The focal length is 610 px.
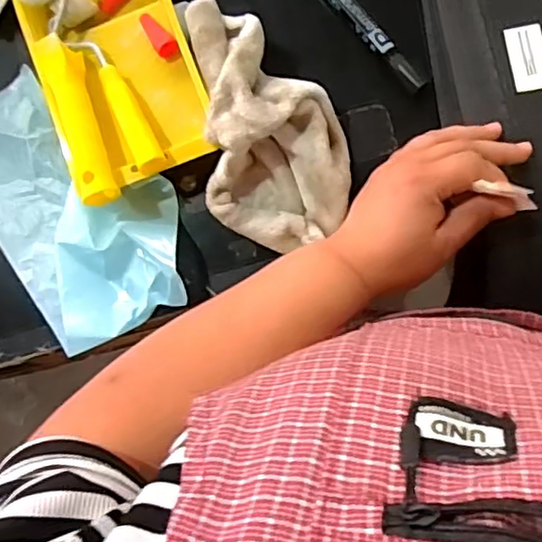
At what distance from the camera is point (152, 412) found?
0.347 meters

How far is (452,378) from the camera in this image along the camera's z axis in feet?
0.815

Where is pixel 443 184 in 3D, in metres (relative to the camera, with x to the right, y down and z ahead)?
(0.111, -0.056, 0.385)

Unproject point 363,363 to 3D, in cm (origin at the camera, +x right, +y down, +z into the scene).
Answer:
(3.8, 3.7, 25.4)

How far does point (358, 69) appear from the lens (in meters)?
0.467

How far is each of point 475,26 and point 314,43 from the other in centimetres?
12.4

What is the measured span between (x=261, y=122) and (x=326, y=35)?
0.376 ft

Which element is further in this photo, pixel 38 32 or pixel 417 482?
pixel 38 32

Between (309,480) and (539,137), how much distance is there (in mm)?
323

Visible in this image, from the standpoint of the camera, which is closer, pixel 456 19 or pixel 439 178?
pixel 439 178

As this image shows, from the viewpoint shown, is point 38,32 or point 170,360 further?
point 38,32

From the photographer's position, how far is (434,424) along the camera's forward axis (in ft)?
0.726

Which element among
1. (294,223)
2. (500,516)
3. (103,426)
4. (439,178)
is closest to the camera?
(500,516)

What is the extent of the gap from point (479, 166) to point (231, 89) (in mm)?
176

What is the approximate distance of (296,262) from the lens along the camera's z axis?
40.7 cm

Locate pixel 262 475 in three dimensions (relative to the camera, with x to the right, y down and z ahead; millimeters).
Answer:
(-3, 68, 214)

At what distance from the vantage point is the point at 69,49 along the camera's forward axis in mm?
451

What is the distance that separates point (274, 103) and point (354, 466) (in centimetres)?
28.1

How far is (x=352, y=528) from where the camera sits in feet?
0.625

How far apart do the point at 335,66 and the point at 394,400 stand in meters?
0.315

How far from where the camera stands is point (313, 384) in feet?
0.819

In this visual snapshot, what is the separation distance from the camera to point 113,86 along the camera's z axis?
451 mm

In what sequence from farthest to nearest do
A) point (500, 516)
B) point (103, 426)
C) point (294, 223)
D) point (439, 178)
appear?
point (294, 223), point (439, 178), point (103, 426), point (500, 516)
